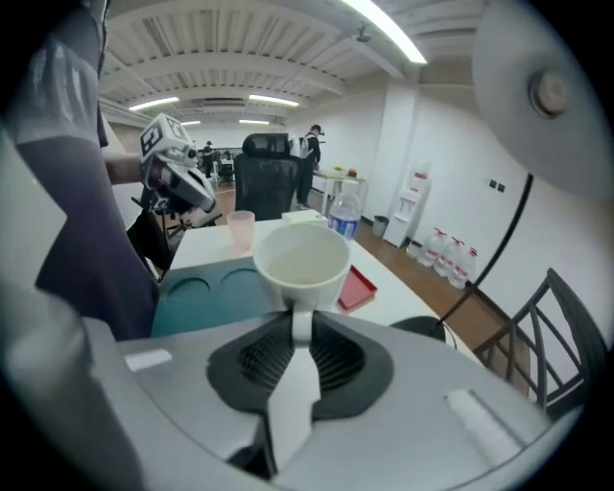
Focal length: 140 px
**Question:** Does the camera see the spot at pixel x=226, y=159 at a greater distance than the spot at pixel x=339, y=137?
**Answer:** Yes

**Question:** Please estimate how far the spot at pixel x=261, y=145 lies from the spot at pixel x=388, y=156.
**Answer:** It's about 2.17 m.

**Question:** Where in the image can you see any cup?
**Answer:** x=301, y=256

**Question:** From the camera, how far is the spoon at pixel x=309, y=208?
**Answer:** The camera can't see the spoon from here.

